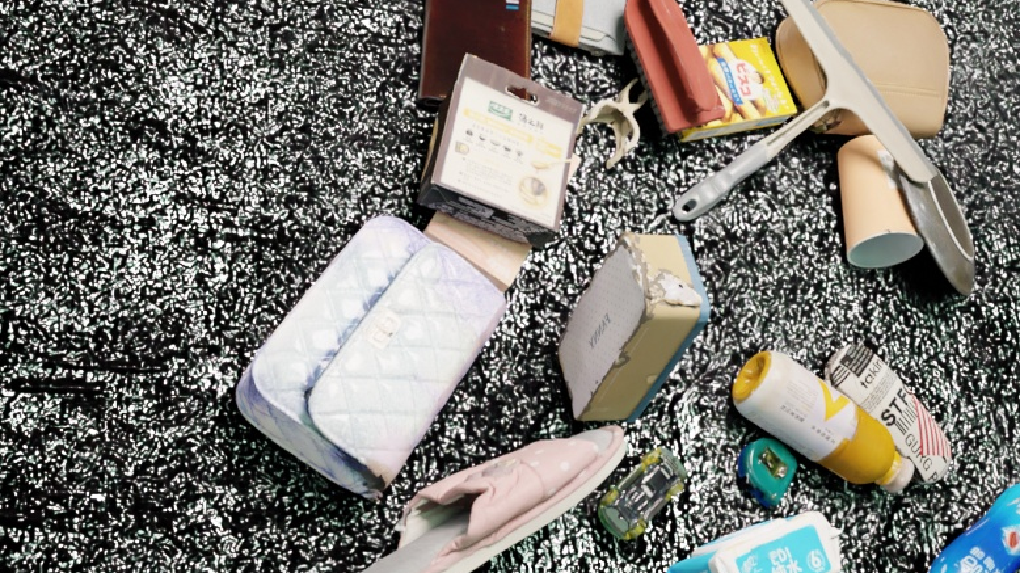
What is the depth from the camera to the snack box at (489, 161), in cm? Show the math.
Opposite edges: (532, 80), (475, 226)
True size across the line of sight ≈ 13.1 cm
Apparent size = √((532 − 475)² + (226 − 80)²) = 157 px
Focal length ≈ 1200 px
Distance = focal length × true size ÷ apparent size = 1200 × 13.1 ÷ 157 = 100.1 cm
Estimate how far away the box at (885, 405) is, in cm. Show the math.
Opposite edges: (838, 350), (951, 471)
True size across the line of sight ≈ 16.2 cm
Apparent size = √((951 − 838)² + (471 − 350)²) = 166 px
Distance = focal length × true size ÷ apparent size = 1200 × 16.2 ÷ 166 = 117.1 cm
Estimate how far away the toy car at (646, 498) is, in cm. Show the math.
Opposite edges: (606, 529), (677, 458)
True size across the line of sight ≈ 8.5 cm
Apparent size = √((677 − 606)² + (529 − 458)²) = 100 px
Distance = focal length × true size ÷ apparent size = 1200 × 8.5 ÷ 100 = 102.0 cm
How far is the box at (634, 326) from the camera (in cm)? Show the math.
Opposite edges: (688, 244), (572, 413)
True size across the line of sight ≈ 16.6 cm
Apparent size = √((688 − 572)² + (413 − 244)²) = 205 px
Distance = focal length × true size ÷ apparent size = 1200 × 16.6 ÷ 205 = 97.2 cm
